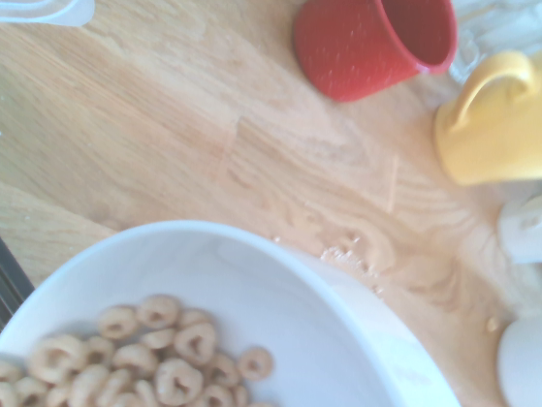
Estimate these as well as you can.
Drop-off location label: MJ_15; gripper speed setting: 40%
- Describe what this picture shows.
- A white bowl holding ring-shaped cereal sits on a wooden surface scattered with a few crumbs, with a red cup, a yellow mug and some white and clear items around it.
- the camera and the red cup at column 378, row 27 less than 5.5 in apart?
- No.
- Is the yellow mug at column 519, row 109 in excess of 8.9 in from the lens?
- Yes.
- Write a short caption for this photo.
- A bowl of cereal rings and colorful mugs on a wooden surface.
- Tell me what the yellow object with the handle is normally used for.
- It is normally used for drinking beverages such as coffee or tea.
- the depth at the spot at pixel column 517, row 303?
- Roughly 21.0 in.
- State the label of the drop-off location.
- The drop-off location label is MJ_15.
